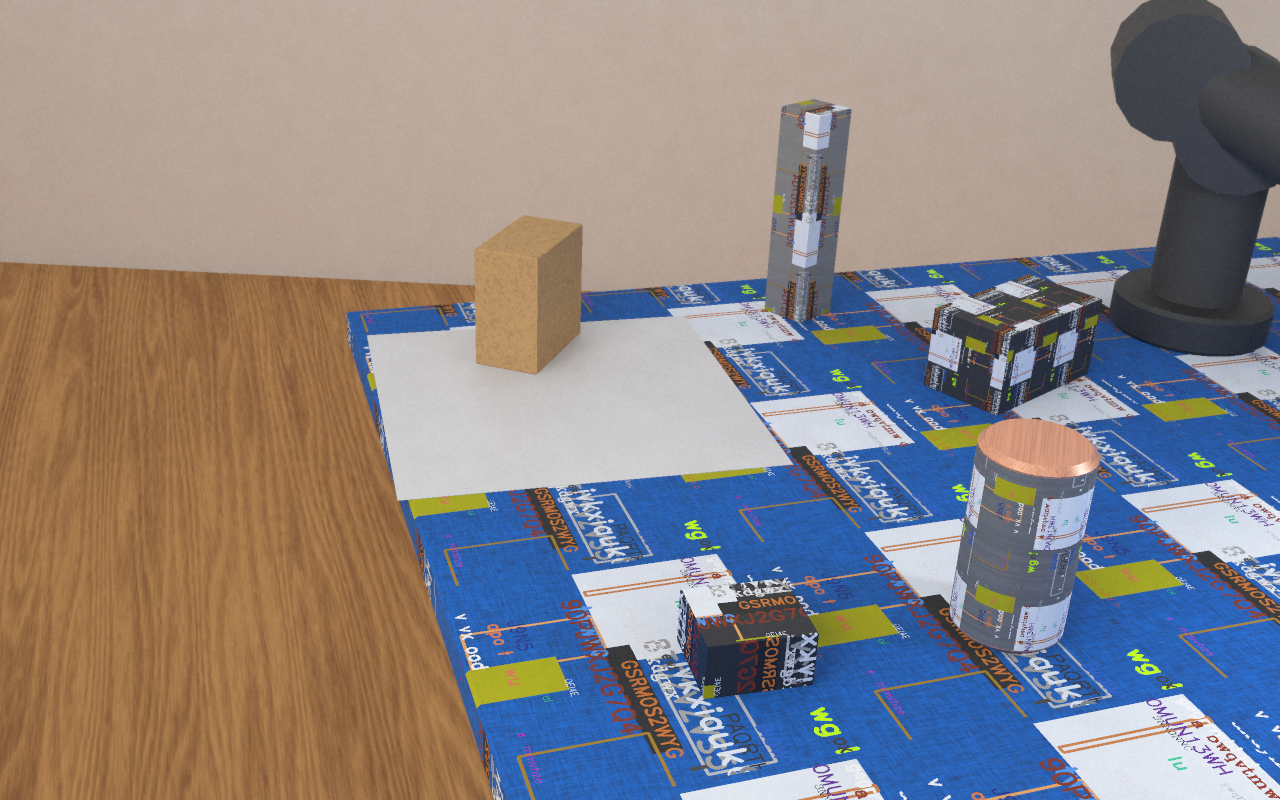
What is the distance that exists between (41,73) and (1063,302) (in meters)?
2.944

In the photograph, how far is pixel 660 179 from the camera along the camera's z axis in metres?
3.357

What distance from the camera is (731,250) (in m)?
3.431

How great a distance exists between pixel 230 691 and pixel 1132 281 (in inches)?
55.13

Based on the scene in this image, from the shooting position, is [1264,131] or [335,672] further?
[335,672]

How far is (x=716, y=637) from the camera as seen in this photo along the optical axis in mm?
715

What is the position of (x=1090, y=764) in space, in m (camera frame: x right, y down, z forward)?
(0.230, 0.186, 0.689)

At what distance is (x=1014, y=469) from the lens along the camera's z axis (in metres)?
0.722

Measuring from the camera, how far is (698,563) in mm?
844

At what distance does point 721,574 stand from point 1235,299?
2.046 ft

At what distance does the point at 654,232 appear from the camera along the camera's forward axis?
134.56 inches

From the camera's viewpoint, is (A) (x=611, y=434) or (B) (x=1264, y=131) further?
(B) (x=1264, y=131)

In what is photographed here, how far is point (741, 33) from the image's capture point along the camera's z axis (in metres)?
3.195

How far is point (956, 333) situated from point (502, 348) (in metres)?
0.361

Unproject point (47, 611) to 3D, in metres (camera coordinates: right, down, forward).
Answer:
(-0.944, 0.337, 2.144)

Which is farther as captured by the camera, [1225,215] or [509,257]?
[1225,215]

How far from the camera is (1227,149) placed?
1104 mm
